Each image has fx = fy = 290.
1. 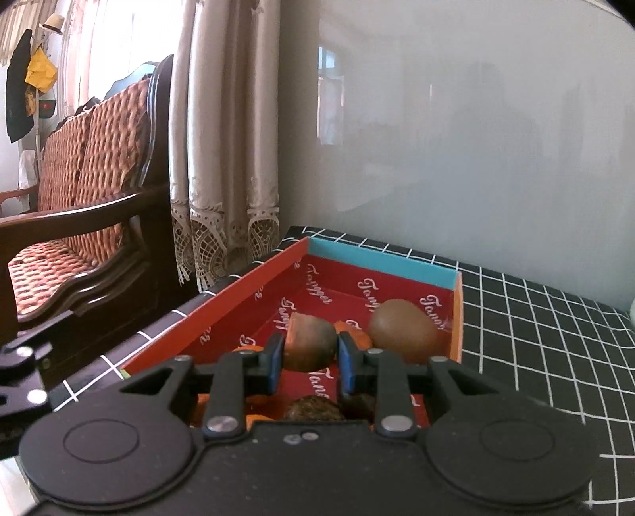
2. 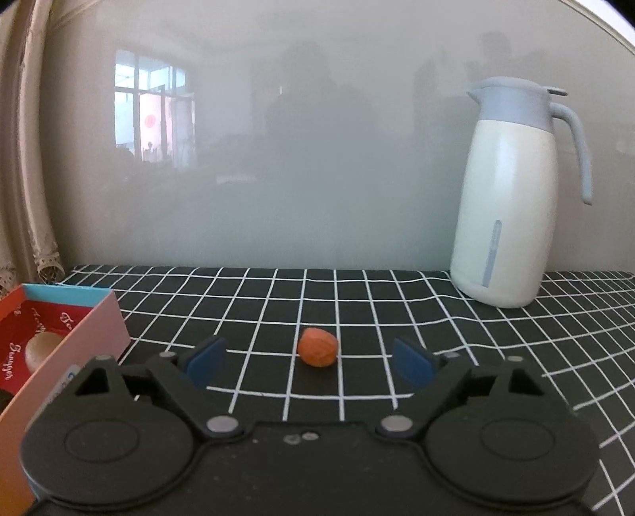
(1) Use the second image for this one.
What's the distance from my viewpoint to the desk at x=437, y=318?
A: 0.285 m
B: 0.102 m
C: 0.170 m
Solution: A
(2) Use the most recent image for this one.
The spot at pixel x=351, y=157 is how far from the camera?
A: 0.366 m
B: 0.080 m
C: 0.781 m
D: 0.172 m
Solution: A
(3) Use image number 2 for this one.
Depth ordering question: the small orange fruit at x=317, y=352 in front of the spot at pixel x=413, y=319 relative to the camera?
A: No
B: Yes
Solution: B
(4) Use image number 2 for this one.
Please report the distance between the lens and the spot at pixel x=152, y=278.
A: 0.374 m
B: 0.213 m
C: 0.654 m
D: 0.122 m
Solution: A
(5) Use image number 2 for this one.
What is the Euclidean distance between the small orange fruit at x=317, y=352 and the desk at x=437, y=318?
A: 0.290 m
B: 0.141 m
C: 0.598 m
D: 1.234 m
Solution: B
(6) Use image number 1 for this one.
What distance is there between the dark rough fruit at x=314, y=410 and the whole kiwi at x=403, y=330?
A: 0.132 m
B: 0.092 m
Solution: B
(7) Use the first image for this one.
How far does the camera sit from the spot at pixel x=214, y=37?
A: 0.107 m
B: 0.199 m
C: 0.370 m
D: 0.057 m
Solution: C
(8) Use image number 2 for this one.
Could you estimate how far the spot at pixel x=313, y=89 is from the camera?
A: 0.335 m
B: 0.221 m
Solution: A
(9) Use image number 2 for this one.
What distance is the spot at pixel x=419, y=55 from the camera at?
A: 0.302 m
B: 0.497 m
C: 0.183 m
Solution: A
